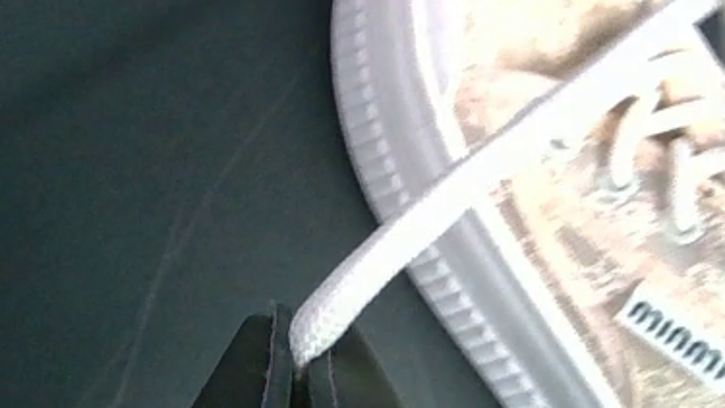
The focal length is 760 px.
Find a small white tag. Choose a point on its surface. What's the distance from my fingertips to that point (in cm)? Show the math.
Where the fingertips would meet: pixel (298, 355), depth ≈ 9.6 cm
Small white tag: pixel (650, 318), depth ≈ 16.4 cm
Ahead = object depth - fingertip depth = 16.4 - 9.6 = 6.8 cm
Right of the fingertips ≈ 7.7 cm
Down from the fingertips ≈ 1.6 cm
Distance = √(ahead² + right² + down²) = √(6.8² + 7.7² + 1.6²) = 10.4 cm
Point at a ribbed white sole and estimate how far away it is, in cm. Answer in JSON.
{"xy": [488, 294], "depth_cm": 18.6}
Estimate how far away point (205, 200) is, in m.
0.209
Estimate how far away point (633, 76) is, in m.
0.182
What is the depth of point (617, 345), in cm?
16.8
